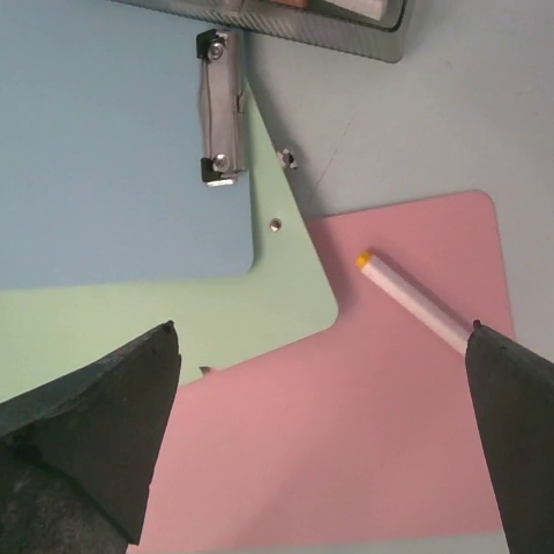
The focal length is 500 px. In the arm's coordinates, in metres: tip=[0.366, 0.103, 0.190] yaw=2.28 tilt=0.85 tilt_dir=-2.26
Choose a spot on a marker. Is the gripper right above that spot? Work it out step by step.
Marker: pixel (447, 328)
Going straight down, the gripper lands at: (376, 287)
Error right in the image ≈ 0.045 m
Error up in the image ≈ -0.024 m
Image right, in the arm's axes = (cos(yaw), sin(yaw)) = (cos(2.28), sin(2.28)) = (-0.651, 0.759)
Image up, in the arm's axes = (-sin(yaw), cos(yaw)) = (-0.759, -0.651)
Move = error right × image right + error up × image up = 0.045 × (-0.651, 0.759) + (-0.024) × (-0.759, -0.651) = (-0.011, 0.050) m
New position = tip + move = (0.366, 0.103) + (-0.011, 0.050) = (0.355, 0.153) m
Length of the move = √((-0.011)² + 0.050²) = 0.051 m
Lined up (within 0.02 m)? 0.051 ≥ 0.02, so no
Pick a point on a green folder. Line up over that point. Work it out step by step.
Green folder: pixel (22, 335)
Going straight down, the gripper lands at: (376, 287)
Error right in the image ≈ -0.264 m
Error up in the image ≈ -0.041 m
Image right, in the arm's axes = (cos(yaw), sin(yaw)) = (cos(2.28), sin(2.28)) = (-0.651, 0.759)
Image up, in the arm's axes = (-sin(yaw), cos(yaw)) = (-0.759, -0.651)
Move = error right × image right + error up × image up = -0.264 × (-0.651, 0.759) + (-0.041) × (-0.759, -0.651) = (0.203, -0.174) m
New position = tip + move = (0.366, 0.103) + (0.203, -0.174) = (0.569, -0.071) m
Length of the move = √(0.203² + (-0.174)²) = 0.267 m
Lined up to begin with (within 0.02 m)? 0.267 ≥ 0.02, so no
